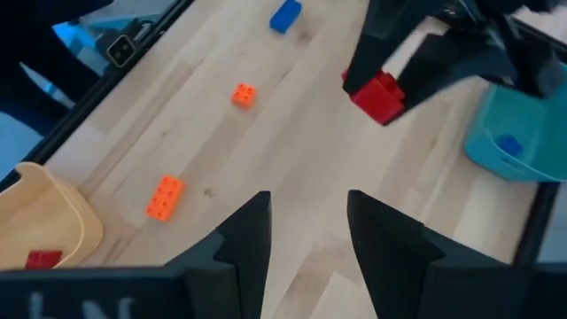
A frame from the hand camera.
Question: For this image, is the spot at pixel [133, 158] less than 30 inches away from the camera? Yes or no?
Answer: yes

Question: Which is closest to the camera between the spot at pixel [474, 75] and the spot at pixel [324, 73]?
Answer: Measured from the camera, the closer of the spot at pixel [474, 75] and the spot at pixel [324, 73] is the spot at pixel [474, 75].

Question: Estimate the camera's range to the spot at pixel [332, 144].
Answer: Measured from the camera, the spot at pixel [332, 144] is 19.4 inches away.

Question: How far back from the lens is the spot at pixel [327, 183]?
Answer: In camera coordinates, the spot at pixel [327, 183] has a depth of 18.6 inches.

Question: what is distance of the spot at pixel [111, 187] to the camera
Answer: From the lens, the spot at pixel [111, 187] is about 17.6 inches away.

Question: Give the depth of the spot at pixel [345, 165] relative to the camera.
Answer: The range from the camera to the spot at pixel [345, 165] is 19.1 inches.

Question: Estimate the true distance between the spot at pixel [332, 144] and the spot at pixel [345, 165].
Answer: The spot at pixel [332, 144] and the spot at pixel [345, 165] are 1.6 inches apart.

